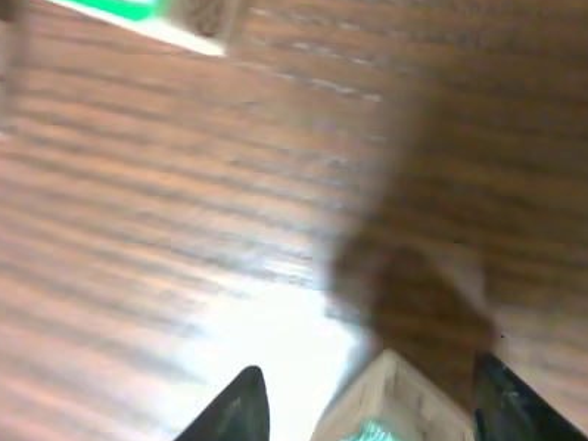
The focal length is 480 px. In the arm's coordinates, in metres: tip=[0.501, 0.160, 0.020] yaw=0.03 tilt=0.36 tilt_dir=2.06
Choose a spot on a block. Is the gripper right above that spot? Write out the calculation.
Block: at (386, 431)
Going straight down, the gripper lands at: (357, 390)
Gap right in the image ≈ 0.007 m
Gap up in the image ≈ -0.003 m
Image right, in the arm's axes = (cos(yaw), sin(yaw)) = (cos(0.03), sin(0.03)) = (1.000, 0.030)
Image up, in the arm's axes = (-sin(yaw), cos(yaw)) = (-0.030, 1.000)
Move = gap right * image right + gap up * image up = 0.007 * (1.000, 0.030) + (-0.003) * (-0.030, 1.000) = (0.007, -0.003) m
Goal = tip + move = (0.501, 0.160) + (0.007, -0.003) = (0.508, 0.157) m
Distance to move = sqrt(0.007^2 + (-0.003)^2) = 0.008 m
Lined up (within 0.02 m)? 0.008 < 0.02, so yes
